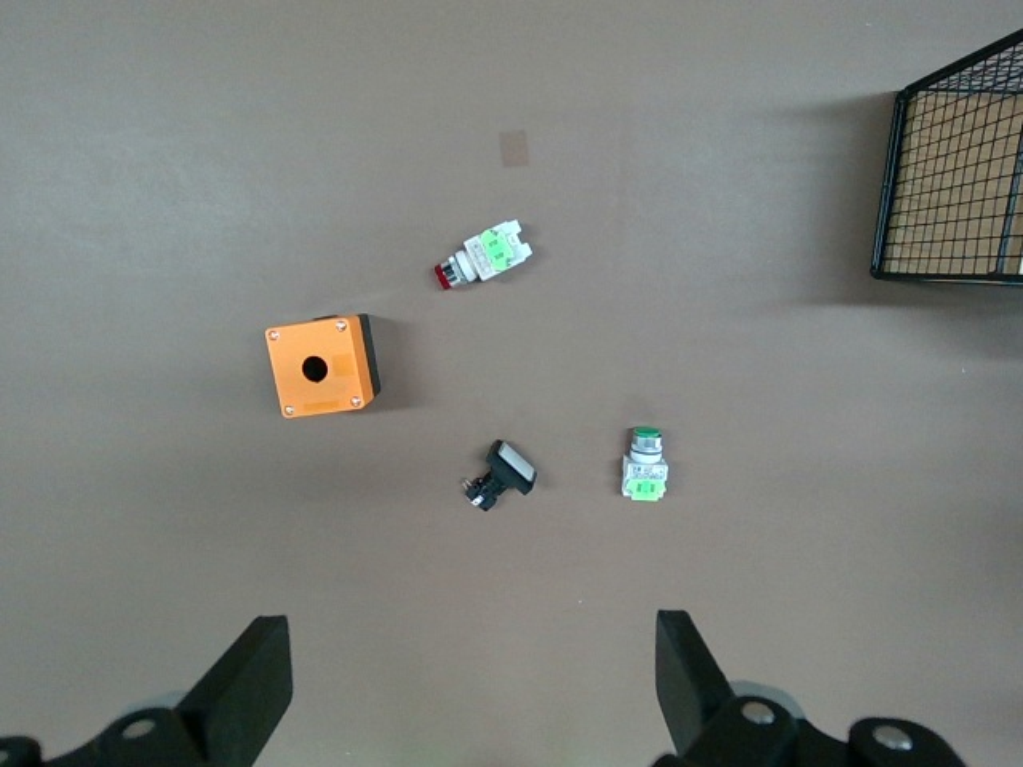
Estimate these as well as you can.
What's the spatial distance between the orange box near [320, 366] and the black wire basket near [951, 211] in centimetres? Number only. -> 54.6
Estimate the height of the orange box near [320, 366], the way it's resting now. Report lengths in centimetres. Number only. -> 6.2
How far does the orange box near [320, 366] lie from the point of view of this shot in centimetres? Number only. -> 52.9
